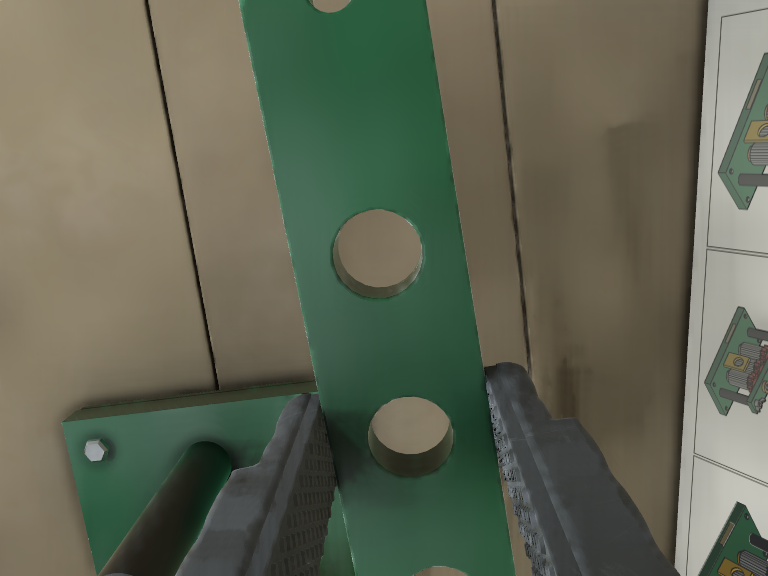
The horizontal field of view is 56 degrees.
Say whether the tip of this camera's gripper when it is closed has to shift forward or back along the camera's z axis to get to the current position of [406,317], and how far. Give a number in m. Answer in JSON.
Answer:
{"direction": "back", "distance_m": 0.019}

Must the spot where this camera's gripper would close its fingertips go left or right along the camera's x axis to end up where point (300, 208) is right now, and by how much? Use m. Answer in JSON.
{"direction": "left", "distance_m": 0.028}

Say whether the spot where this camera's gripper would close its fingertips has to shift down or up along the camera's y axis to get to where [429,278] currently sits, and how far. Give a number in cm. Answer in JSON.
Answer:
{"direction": "up", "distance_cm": 3.9}

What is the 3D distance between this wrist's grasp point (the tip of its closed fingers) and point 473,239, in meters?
0.156

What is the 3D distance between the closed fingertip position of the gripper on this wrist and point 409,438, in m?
0.164

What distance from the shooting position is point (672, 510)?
36.9cm

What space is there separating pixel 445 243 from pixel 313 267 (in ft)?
0.111

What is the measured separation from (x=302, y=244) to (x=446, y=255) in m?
0.036

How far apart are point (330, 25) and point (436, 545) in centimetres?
13.8

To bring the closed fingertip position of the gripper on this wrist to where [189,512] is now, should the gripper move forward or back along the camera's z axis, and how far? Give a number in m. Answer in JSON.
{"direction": "forward", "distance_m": 0.080}

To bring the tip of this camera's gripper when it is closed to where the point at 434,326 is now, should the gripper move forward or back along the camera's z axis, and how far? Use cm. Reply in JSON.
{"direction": "back", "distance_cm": 1.9}

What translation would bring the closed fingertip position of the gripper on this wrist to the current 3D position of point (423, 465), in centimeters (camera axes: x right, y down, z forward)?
(0.4, 1.2, -0.4)

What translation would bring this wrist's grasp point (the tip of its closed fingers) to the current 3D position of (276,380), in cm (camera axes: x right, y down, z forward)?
(-6.1, 0.9, 15.5)

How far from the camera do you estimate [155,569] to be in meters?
0.246

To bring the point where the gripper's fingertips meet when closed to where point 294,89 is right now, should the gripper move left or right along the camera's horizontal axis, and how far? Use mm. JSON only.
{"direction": "left", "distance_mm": 29}

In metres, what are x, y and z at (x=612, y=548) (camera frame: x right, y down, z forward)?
(0.034, 0.038, 0.107)

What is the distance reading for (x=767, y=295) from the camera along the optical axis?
30.8 cm

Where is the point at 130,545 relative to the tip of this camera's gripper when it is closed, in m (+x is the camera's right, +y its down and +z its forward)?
(-0.096, 0.053, 0.049)

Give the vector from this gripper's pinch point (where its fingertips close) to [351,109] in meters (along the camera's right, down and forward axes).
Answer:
(-0.015, -0.080, -0.029)

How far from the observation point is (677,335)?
35.1 cm
